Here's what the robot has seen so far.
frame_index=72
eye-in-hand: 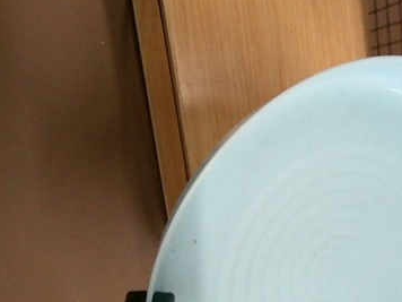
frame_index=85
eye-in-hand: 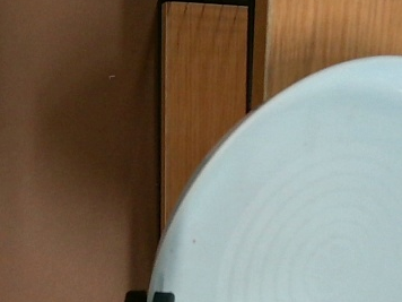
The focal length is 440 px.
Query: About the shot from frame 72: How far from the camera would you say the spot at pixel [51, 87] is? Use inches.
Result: 17.0 inches
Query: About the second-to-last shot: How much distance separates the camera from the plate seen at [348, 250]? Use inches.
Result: 7.5 inches
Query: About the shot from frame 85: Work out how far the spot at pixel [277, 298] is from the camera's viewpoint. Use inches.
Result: 7.2 inches
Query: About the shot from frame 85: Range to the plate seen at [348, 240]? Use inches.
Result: 7.4 inches
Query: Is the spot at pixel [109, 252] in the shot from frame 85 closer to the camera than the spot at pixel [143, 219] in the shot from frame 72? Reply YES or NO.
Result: YES
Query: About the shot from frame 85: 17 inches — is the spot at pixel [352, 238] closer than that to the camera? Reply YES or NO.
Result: YES
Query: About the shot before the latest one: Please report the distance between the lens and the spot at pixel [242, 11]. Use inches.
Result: 12.1 inches
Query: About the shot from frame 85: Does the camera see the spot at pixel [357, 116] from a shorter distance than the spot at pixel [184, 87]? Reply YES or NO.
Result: YES
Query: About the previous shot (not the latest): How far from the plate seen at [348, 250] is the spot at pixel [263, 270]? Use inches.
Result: 1.6 inches
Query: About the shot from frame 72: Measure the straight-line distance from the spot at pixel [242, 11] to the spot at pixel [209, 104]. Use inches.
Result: 2.7 inches
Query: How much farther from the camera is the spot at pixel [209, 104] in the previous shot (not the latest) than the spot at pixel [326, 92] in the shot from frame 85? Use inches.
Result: 5.7 inches
